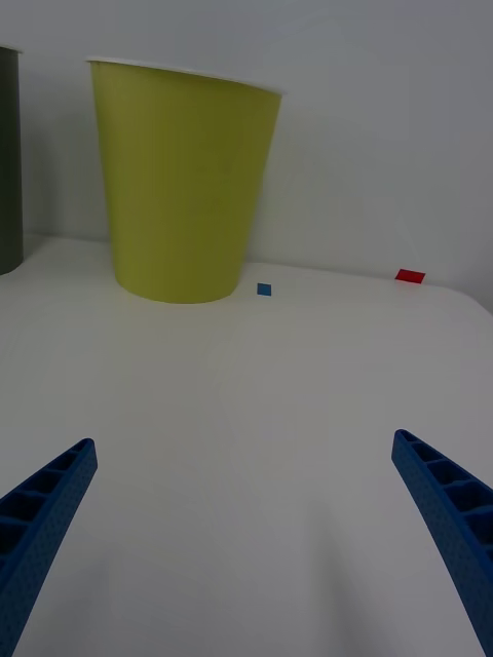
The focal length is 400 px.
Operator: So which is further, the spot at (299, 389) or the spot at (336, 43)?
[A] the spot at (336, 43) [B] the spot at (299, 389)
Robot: A
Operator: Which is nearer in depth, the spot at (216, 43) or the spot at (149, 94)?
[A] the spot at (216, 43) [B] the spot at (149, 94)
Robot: B
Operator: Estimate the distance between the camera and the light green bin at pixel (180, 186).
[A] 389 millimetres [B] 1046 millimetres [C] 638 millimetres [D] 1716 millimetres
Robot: A
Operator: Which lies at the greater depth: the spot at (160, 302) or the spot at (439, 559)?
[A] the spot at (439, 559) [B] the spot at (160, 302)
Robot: B
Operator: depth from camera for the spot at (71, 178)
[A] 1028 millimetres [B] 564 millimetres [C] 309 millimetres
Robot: B
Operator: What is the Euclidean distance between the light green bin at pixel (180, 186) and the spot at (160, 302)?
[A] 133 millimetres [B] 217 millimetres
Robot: A
